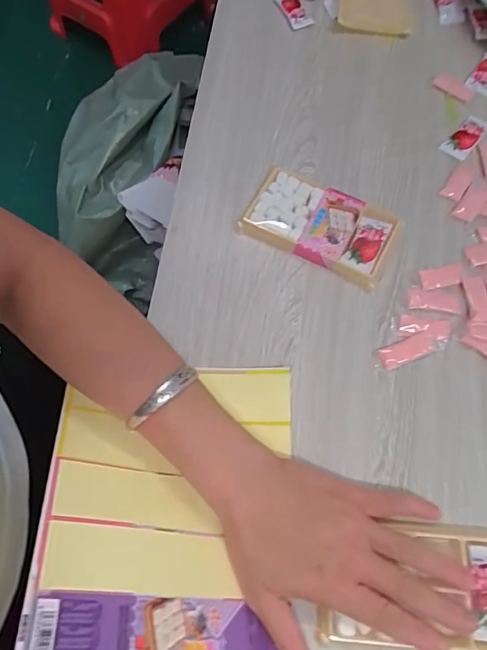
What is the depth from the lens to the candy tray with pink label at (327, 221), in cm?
41.1
